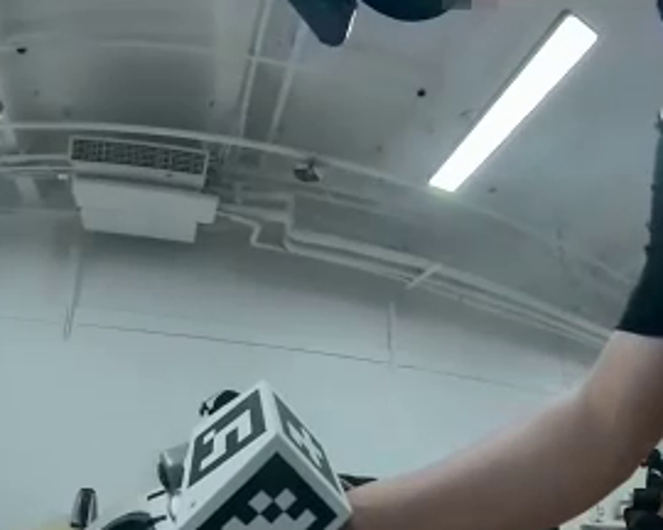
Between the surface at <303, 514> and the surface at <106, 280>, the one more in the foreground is the surface at <303, 514>.
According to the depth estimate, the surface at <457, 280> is 3.53 m from the camera.
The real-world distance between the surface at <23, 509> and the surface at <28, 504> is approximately 0.05 m.
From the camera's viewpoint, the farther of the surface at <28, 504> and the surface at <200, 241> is the surface at <200, 241>.
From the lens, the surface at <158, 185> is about 2.44 m away.
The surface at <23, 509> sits 1.49 m from the camera.
